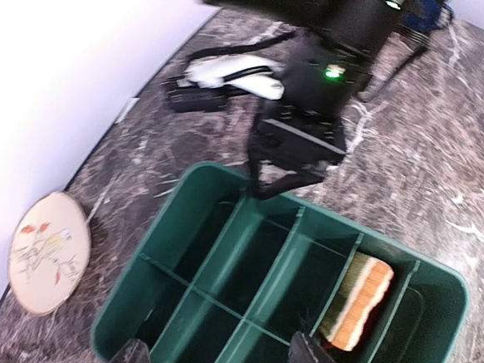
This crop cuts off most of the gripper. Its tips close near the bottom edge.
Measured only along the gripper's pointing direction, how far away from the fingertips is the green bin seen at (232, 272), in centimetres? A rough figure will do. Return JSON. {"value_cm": 20}
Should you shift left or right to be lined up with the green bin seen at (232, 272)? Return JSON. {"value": "right"}
